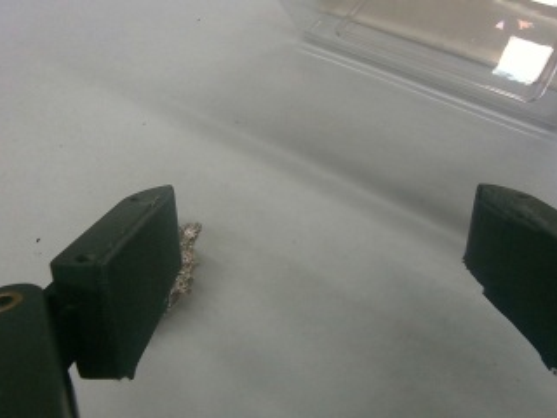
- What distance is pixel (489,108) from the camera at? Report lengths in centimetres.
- 15.6 cm.
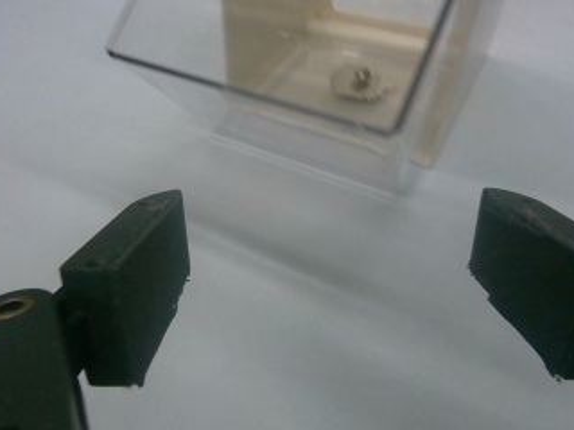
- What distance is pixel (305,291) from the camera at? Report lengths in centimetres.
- 17.4 cm.
